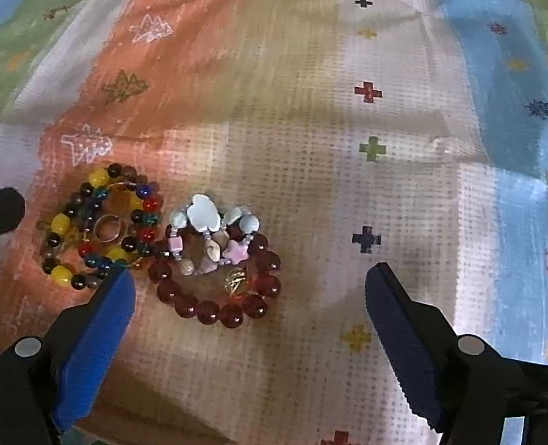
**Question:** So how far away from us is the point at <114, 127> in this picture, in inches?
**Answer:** 9.5

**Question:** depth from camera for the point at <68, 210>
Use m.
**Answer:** 0.220

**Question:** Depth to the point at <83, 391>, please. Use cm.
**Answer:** 7.4

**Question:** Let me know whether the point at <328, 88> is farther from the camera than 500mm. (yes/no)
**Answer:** No.

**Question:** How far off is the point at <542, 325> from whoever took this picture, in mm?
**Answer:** 180

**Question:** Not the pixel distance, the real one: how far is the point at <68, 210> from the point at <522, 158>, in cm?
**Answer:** 30.6

